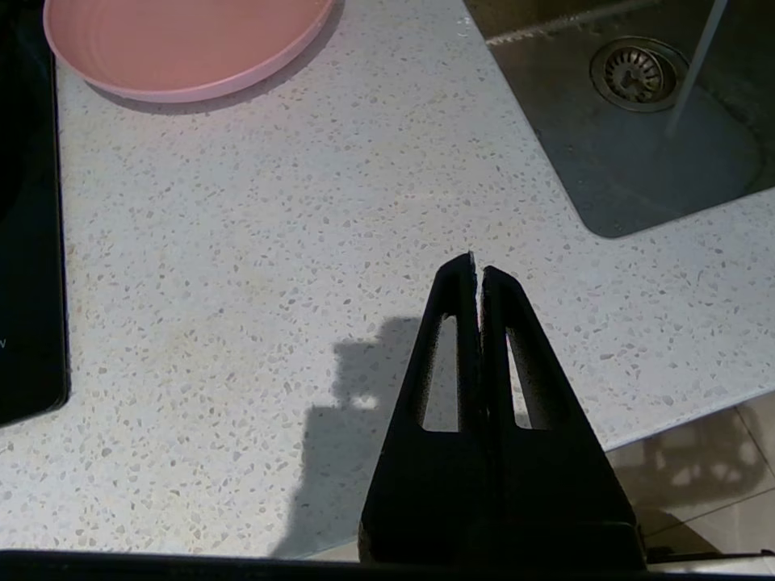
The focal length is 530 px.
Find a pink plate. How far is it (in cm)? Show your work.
Position in the image: (167, 51)
Edge pixels: (53, 51), (301, 51)
Span in pixels = 301 - 53 = 248 px
Real span ≈ 15.2 cm
Distance from the camera = focal length × real span / span in pixels = 530 × 15.2 / 248 = 32.5 cm
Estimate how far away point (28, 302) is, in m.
0.28
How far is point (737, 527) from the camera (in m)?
0.95
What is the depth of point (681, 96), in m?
0.60
